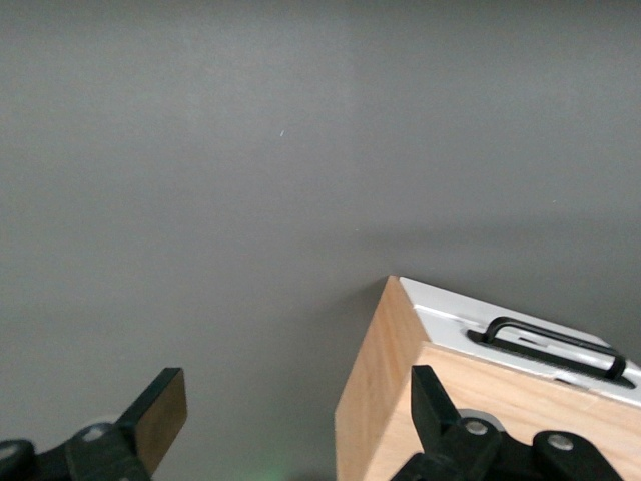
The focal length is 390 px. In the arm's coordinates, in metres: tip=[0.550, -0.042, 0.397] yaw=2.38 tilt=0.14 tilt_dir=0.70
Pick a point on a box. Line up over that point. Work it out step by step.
Box: at (387, 401)
Spot straight below the gripper: (320, 224)
Error right in the image: about 0.074 m
Error up in the image: about -0.166 m
Image right, in the arm's axes = (cos(yaw), sin(yaw)) = (cos(2.38), sin(2.38)) = (-0.724, 0.690)
Image up, in the arm's axes = (-sin(yaw), cos(yaw)) = (-0.690, -0.724)
Move = error right * image right + error up * image up = 0.074 * (-0.724, 0.690) + (-0.166) * (-0.690, -0.724) = (0.061, 0.171) m
Target = tip + move = (0.550, -0.042) + (0.061, 0.171) = (0.611, 0.129) m
Length of the move = sqrt(0.061^2 + 0.171^2) = 0.182 m
Lined up already (within 0.02 m)? 0.182 >= 0.02, so no
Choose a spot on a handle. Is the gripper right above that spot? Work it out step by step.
Handle: at (558, 336)
Spot straight below the gripper: (320, 224)
Error right in the image: about 0.271 m
Error up in the image: about -0.105 m
Image right, in the arm's axes = (cos(yaw), sin(yaw)) = (cos(2.38), sin(2.38)) = (-0.724, 0.690)
Image up, in the arm's axes = (-sin(yaw), cos(yaw)) = (-0.690, -0.724)
Move = error right * image right + error up * image up = 0.271 * (-0.724, 0.690) + (-0.105) * (-0.690, -0.724) = (-0.124, 0.263) m
Target = tip + move = (0.550, -0.042) + (-0.124, 0.263) = (0.426, 0.221) m
Length of the move = sqrt((-0.124)^2 + 0.263^2) = 0.291 m
Lined up (within 0.02 m)? 0.291 >= 0.02, so no
